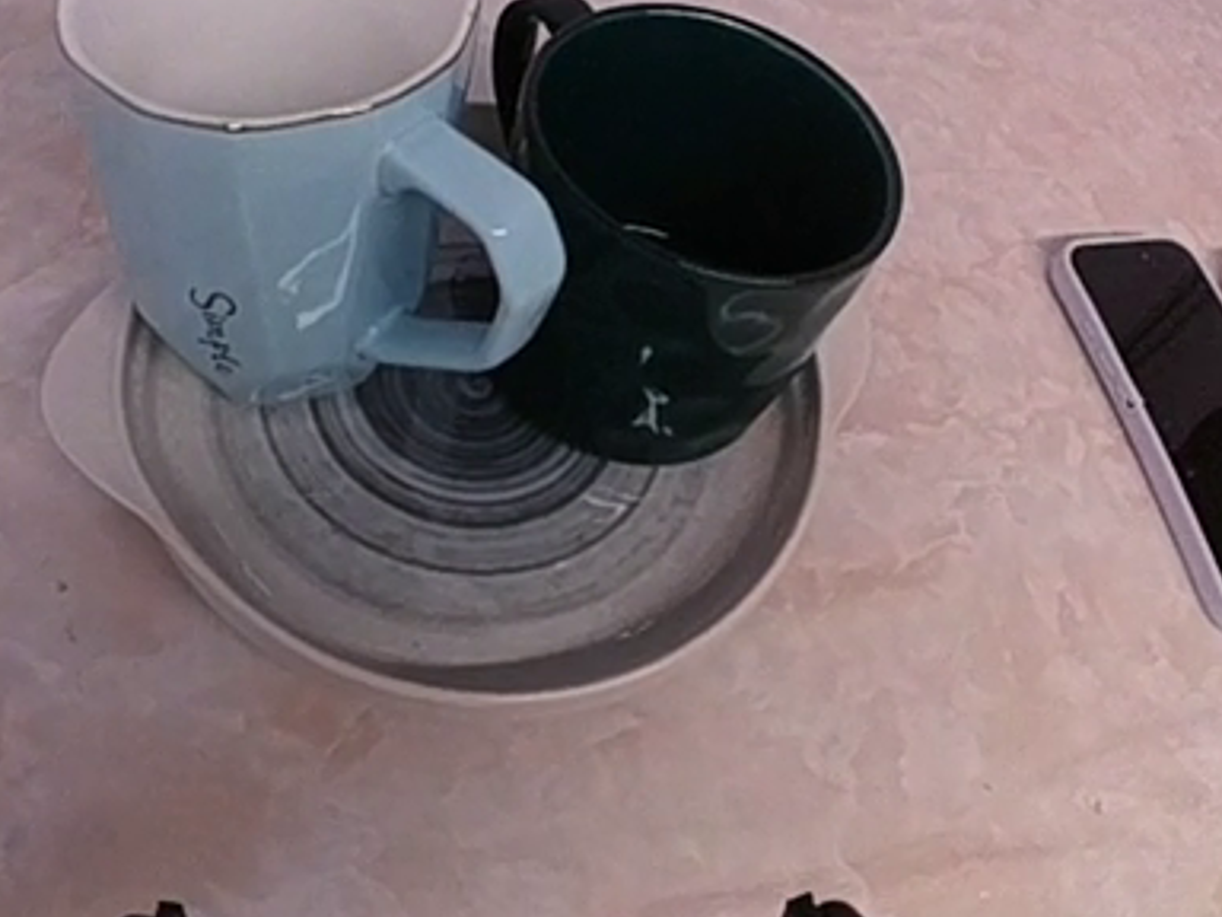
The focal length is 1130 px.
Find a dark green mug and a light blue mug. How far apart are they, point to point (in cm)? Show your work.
Dark green mug: pixel (717, 183), depth ≈ 29.1 cm
Light blue mug: pixel (265, 39), depth ≈ 24.3 cm
Difference in the image plane ≈ 11.5 cm
Depth difference = 29.1 - 24.3 = 4.8 cm
Straight-line distance = sqrt(difference in the image plane^2 + depth difference^2) = sqrt(11.5^2 + 4.8^2) = 12.5 cm
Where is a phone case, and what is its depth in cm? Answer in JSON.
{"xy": [1207, 581], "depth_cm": 29.7}
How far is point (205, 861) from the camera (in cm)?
23.5
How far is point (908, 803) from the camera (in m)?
0.260
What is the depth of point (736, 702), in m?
0.271
